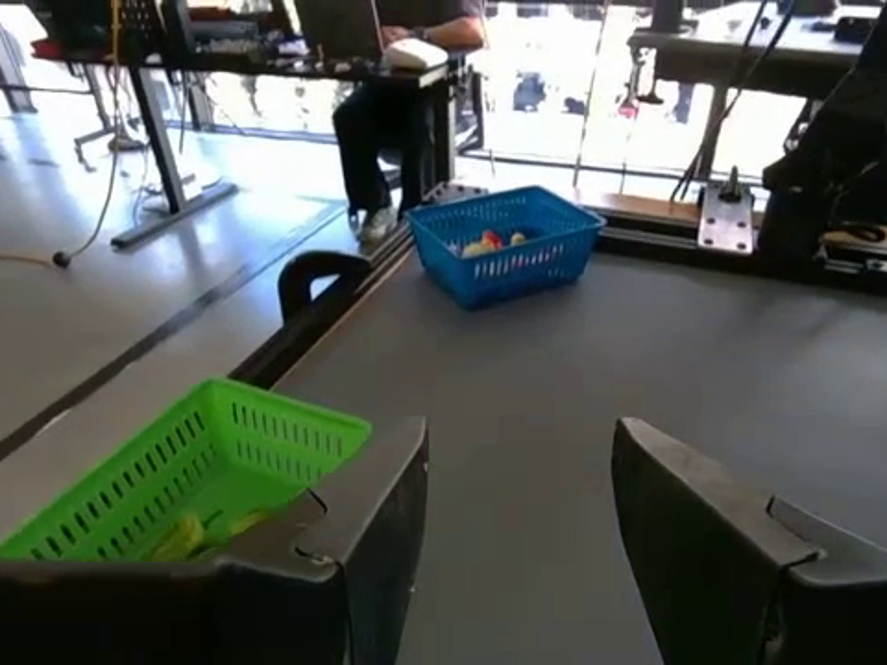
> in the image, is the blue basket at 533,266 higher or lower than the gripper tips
Higher.
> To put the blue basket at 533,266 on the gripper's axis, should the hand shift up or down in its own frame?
Down.
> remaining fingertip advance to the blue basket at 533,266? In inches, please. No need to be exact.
16 in.
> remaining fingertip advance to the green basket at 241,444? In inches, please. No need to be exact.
8 in.
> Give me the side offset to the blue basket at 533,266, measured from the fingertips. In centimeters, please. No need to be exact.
Right: 4 cm.
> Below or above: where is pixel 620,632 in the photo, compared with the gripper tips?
Below.
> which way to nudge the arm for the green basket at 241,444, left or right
Left.
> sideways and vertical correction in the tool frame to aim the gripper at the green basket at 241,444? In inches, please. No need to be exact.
Left: 6 in, then down: 5 in.
